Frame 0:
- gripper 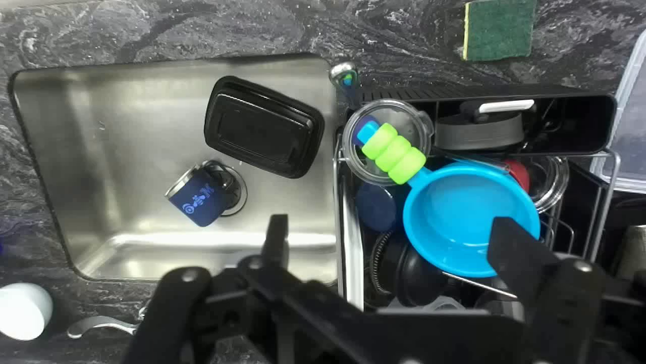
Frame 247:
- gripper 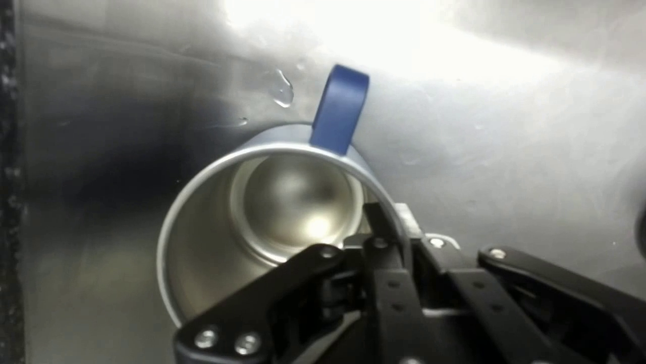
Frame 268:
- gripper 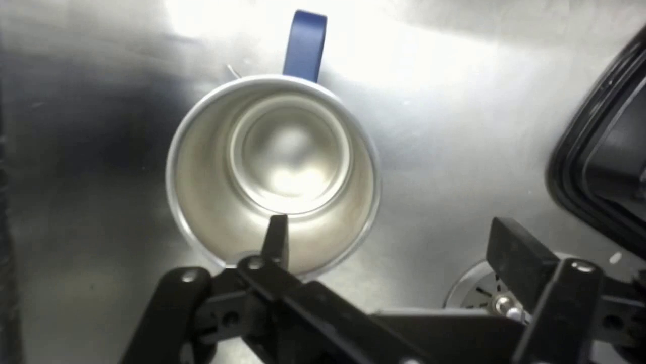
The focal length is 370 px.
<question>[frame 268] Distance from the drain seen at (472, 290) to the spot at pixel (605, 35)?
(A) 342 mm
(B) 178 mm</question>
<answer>B</answer>
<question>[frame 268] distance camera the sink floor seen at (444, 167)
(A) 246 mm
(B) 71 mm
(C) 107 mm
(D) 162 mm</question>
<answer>A</answer>
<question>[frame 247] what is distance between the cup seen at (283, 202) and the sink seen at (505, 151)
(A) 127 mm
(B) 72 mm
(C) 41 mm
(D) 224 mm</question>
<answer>A</answer>
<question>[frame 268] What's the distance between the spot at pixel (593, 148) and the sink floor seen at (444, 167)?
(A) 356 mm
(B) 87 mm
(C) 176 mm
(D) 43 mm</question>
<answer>B</answer>
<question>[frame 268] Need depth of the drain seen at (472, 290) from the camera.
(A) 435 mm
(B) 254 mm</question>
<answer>B</answer>
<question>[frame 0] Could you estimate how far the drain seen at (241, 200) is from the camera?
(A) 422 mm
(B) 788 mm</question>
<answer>B</answer>
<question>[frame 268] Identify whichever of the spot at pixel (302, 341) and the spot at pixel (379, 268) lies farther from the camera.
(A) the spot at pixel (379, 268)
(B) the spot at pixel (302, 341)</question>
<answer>A</answer>
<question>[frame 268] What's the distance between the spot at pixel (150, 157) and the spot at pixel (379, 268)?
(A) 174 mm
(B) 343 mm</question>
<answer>A</answer>
